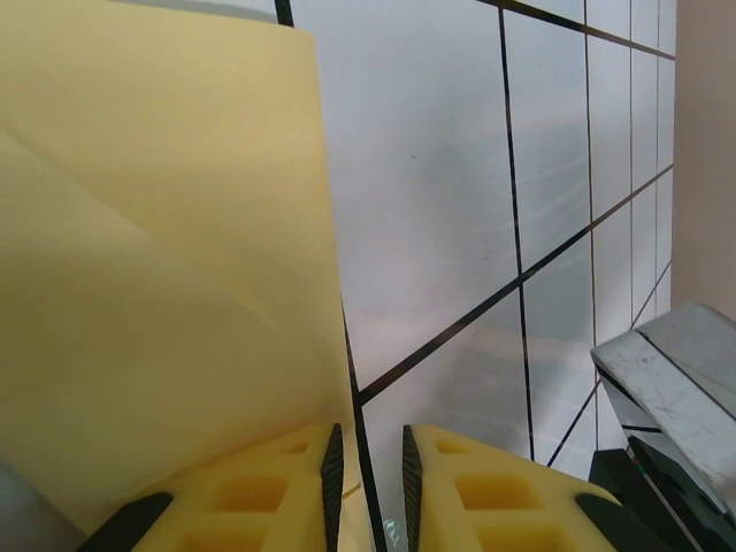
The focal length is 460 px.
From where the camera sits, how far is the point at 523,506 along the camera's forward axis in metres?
0.067

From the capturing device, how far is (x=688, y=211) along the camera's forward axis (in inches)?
20.53

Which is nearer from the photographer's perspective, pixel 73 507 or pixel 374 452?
pixel 73 507

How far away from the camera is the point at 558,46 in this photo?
0.199 metres

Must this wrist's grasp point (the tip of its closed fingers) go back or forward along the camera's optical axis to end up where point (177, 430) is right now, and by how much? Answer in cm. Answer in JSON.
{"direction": "back", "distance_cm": 2.2}

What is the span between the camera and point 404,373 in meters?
0.125

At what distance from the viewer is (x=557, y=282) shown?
0.700 ft

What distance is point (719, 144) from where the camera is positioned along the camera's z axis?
487mm

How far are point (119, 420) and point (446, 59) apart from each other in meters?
0.123

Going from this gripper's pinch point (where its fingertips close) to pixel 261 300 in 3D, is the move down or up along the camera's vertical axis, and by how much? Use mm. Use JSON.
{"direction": "up", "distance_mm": 30}

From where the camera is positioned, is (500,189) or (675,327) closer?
(675,327)

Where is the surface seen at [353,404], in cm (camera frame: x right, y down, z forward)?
(-0.3, 3.0, 11.0)

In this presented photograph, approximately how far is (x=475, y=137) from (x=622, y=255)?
219mm

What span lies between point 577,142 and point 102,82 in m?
0.220

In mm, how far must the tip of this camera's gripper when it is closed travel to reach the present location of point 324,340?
24

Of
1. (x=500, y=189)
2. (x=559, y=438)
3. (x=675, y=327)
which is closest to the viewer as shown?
(x=675, y=327)

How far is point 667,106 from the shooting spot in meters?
0.416

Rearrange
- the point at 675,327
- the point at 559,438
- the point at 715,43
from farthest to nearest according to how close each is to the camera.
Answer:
the point at 715,43, the point at 559,438, the point at 675,327

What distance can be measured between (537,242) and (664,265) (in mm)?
342

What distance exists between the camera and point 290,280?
3.55 inches

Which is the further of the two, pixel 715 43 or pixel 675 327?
pixel 715 43

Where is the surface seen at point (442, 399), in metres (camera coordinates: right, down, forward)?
(0.024, 0.037, 0.141)

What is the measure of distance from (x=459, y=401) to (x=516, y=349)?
0.046 meters

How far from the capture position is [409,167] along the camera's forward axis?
0.121m

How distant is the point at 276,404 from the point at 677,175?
0.587 meters

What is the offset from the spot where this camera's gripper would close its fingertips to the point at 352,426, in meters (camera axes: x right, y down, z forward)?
(-0.005, 0.001, 0.014)

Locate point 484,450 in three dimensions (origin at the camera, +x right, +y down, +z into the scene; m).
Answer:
(0.020, 0.029, 0.077)
